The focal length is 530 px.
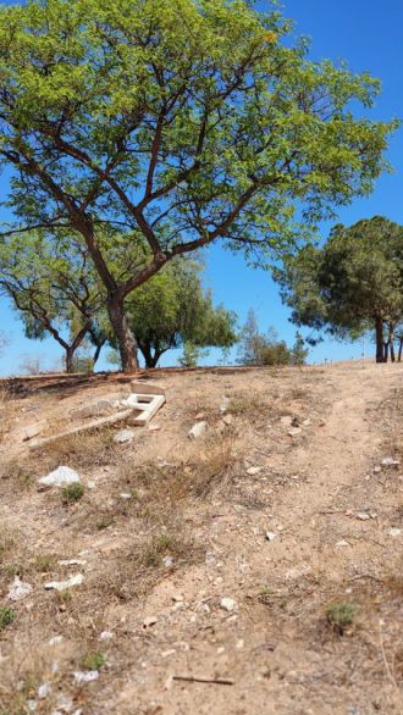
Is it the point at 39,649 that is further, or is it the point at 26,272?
the point at 26,272

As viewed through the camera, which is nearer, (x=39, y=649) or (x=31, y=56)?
(x=39, y=649)

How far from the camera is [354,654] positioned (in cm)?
364

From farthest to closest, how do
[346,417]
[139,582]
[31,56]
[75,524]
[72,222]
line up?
[72,222] > [31,56] > [346,417] > [75,524] > [139,582]

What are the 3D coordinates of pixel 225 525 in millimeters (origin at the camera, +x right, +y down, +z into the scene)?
(246, 1736, 5500)

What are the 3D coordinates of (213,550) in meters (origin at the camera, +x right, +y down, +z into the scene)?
(0.11, 1.86, 5.12)

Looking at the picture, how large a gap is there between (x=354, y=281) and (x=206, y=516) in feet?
57.7

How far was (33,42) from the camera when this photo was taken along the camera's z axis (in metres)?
10.1

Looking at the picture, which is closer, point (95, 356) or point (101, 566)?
point (101, 566)

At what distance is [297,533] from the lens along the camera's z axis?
206 inches

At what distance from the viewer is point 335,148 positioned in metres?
10.9

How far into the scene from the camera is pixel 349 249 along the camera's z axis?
22.0 meters

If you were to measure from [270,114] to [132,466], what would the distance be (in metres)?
8.27

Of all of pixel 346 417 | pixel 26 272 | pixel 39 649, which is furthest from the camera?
pixel 26 272

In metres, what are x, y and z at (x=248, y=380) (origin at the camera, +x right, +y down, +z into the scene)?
(0.87, 0.42, 9.85)

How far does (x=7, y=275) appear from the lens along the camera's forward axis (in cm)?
2197

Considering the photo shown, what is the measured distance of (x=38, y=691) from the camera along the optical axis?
11.7 ft

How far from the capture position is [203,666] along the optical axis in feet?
12.2

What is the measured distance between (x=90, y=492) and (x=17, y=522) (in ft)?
2.93

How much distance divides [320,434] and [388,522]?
203 centimetres

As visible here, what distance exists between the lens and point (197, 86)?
36.6ft

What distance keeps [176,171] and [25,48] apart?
380cm

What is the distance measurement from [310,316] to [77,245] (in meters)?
10.8
